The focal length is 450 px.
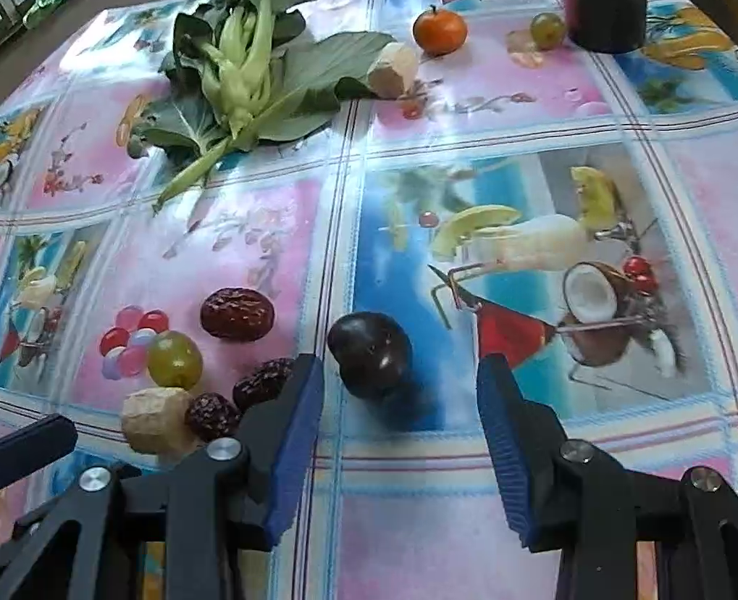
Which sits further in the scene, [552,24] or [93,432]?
[552,24]

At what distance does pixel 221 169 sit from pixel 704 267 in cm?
23.6

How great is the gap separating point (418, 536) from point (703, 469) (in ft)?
0.264

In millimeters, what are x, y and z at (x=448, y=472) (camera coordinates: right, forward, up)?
(23, 124, -52)

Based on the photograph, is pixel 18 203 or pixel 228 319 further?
pixel 18 203

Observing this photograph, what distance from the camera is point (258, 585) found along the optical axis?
12.0cm

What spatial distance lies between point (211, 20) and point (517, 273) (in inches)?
10.05

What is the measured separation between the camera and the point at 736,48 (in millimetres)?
166

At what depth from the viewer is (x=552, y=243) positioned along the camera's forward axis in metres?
0.152

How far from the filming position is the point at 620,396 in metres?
0.118

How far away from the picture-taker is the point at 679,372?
115mm

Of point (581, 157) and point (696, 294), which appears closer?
point (696, 294)

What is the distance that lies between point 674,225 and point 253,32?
264 millimetres

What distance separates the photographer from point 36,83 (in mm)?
323

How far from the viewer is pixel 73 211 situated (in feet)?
0.850

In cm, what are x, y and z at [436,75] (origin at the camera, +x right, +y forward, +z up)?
(3.7, 22.6, 12.5)

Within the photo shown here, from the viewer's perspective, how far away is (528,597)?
0.323 feet

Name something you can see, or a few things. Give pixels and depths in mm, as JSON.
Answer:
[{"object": "dark plum", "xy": [370, 353], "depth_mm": 130}]
